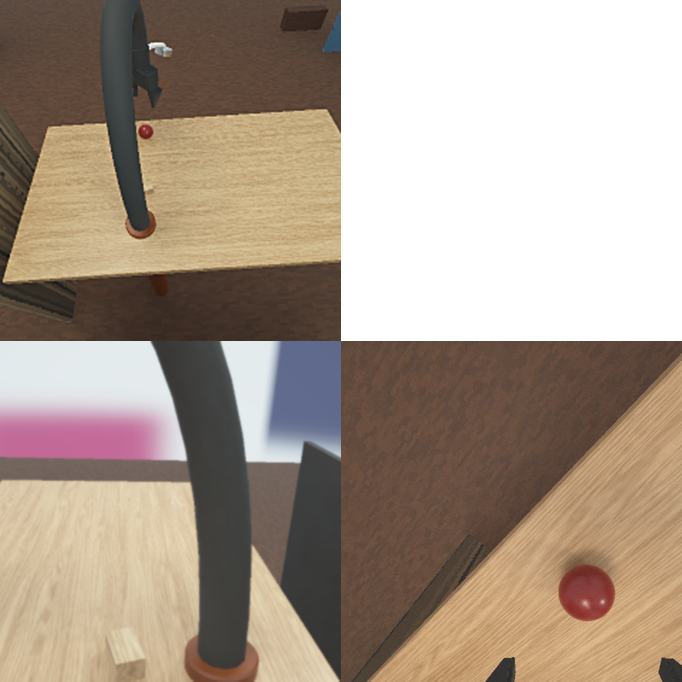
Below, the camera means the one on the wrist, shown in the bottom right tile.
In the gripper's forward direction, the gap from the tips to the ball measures 3.5 inches.
